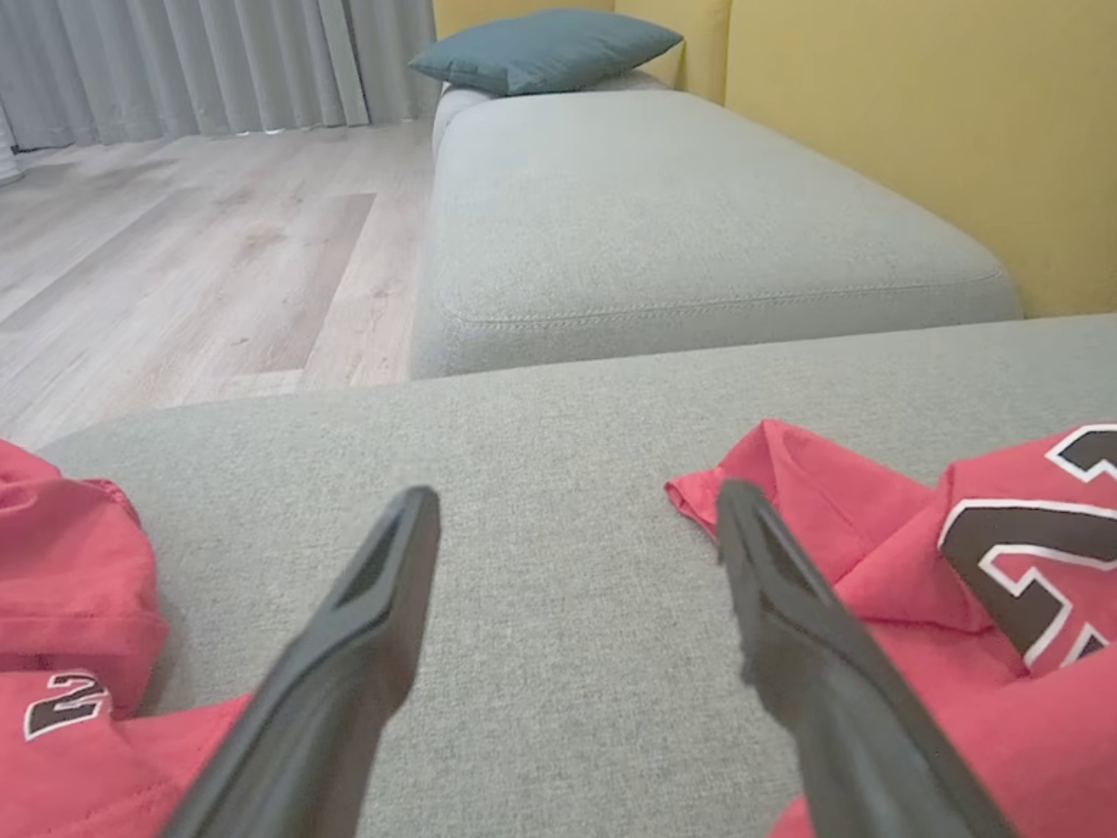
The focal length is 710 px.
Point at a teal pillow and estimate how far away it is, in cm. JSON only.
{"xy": [545, 52], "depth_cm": 152.2}
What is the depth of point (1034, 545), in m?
0.20
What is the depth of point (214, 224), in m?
2.05
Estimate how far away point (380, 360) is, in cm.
126.8
